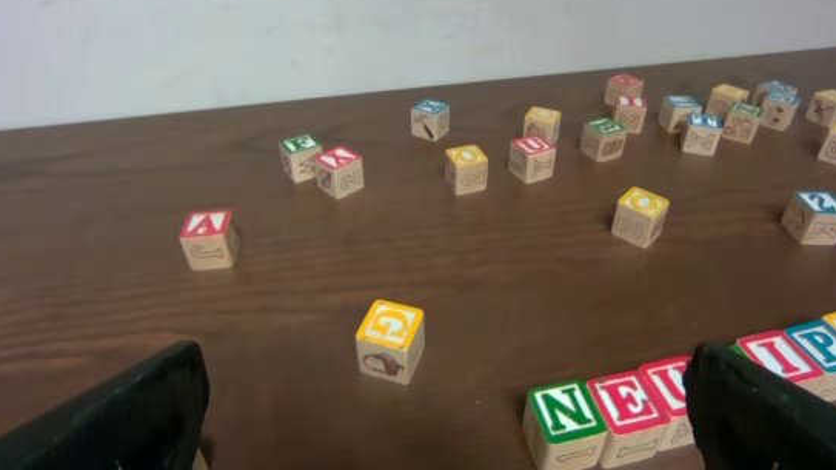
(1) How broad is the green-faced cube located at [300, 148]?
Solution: The green-faced cube located at [300, 148]: about 35 millimetres.
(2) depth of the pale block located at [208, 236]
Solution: It's about 340 millimetres away.
